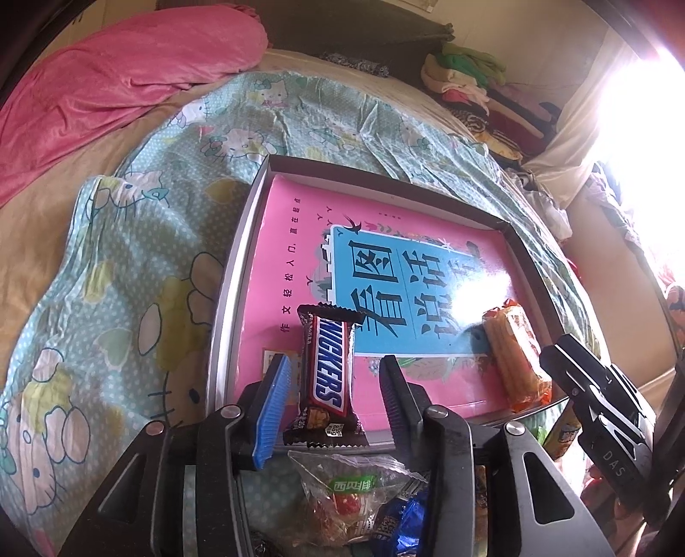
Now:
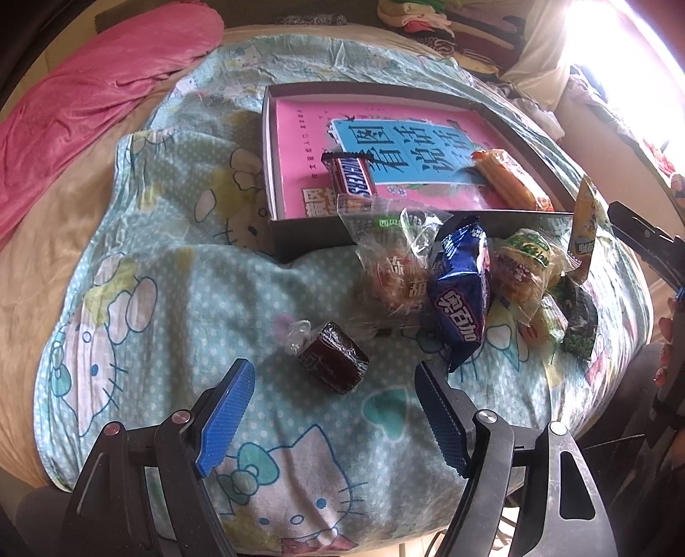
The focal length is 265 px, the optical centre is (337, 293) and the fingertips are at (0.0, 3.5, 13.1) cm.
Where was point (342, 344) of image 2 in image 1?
out of view
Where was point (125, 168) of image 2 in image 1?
[82, 226]
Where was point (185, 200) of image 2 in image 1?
[134, 300]
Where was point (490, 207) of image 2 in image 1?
[484, 396]
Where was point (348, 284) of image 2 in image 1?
[290, 497]
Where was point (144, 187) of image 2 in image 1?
[96, 260]
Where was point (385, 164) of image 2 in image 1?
[378, 320]
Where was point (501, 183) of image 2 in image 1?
[506, 359]
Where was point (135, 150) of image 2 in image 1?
[97, 203]
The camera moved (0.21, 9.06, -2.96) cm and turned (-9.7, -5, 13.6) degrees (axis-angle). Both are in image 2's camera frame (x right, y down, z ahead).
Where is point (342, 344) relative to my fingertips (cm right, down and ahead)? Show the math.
Same point in image 1: out of view, so can't triangulate
Estimated depth ≈ 11.9 cm
Right of the camera = (x − centre x) × depth ÷ focal length = (342 − 337) × 11.9 ÷ 265 = 0.2 cm
Down from the camera = (y − centre y) × depth ÷ focal length = (344 − 293) × 11.9 ÷ 265 = 2.3 cm
Offset = (right, down, depth) − fingertips = (0.2, 2.3, 11.9) − (0.0, 3.5, 13.1) = (0.2, -1.2, -1.2) cm
Is that point where the fingertips would close? maybe
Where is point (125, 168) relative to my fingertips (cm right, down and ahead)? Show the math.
Same point in image 1: (82, 226)
Lens distortion: too large to triangulate
Estimated depth ≈ 16.8 cm
Right of the camera ≈ -20.0 cm
Down from the camera ≈ -11.8 cm
Offset = (right, down, depth) − fingertips = (-20.0, -11.8, 16.8) − (0.0, 3.5, 13.1) = (-20.0, -15.3, 3.7) cm
Is that point where the fingertips would close? no
